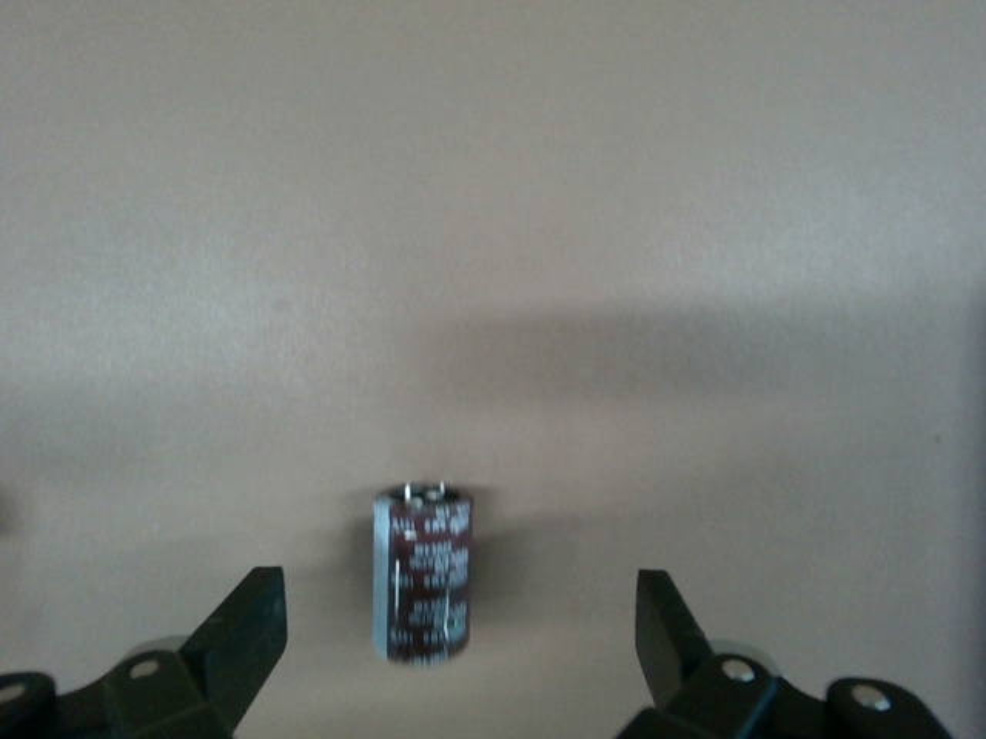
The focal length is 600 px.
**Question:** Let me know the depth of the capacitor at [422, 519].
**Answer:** Roughly 16.7 cm.

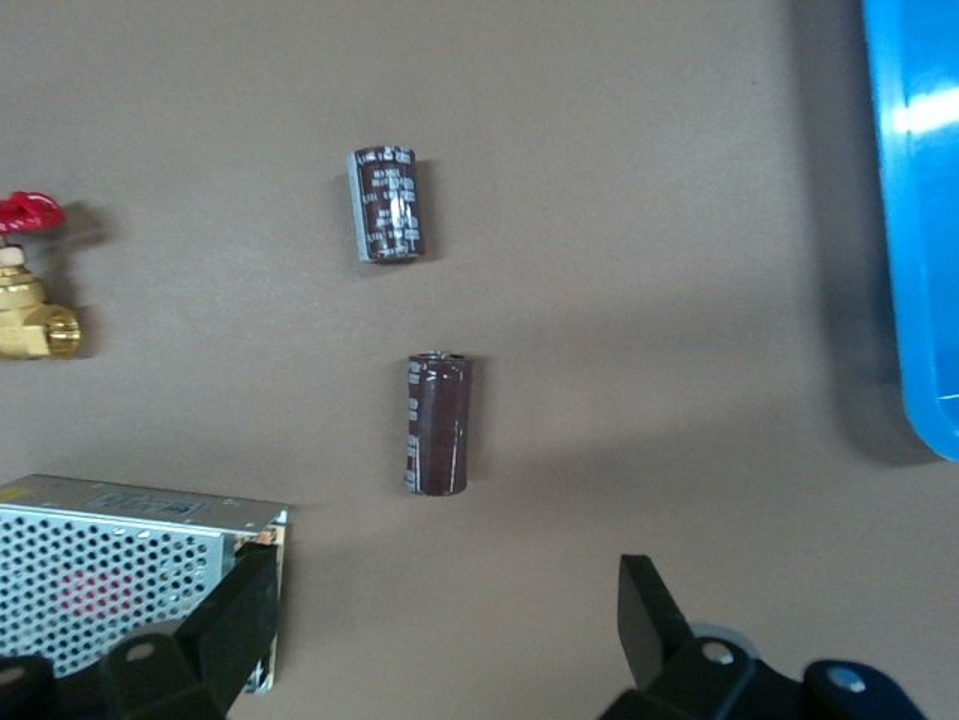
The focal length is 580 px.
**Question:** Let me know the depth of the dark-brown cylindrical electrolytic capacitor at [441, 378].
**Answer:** Roughly 25.4 cm.

